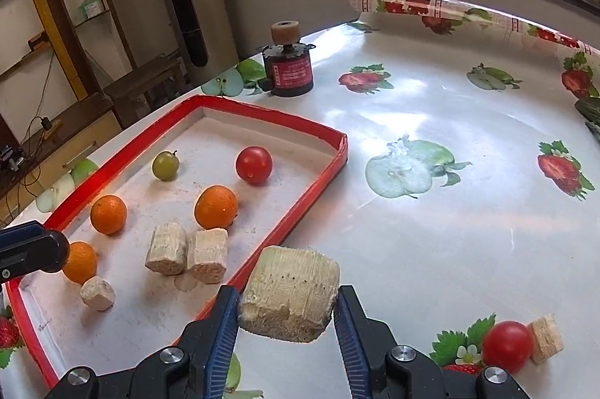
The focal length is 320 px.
**Question:** If a visual-servo error is the small beige chunk at pixel (545, 340)'s pixel position minus the large beige cob chunk at pixel (291, 301)'s, does the x part of that error point right or left?
1: left
2: right
**Answer:** 2: right

**Question:** Which way should a virtual pan shift the view, left or right, so that the small beige chunk at pixel (545, 340) drifts toward the centre?
1: right
2: left
**Answer:** 1: right

**Question:** Is the red tomato at pixel (506, 346)'s pixel column index in the image lower than the large beige cob chunk at pixel (291, 301)'s?
1: no
2: yes
**Answer:** 1: no

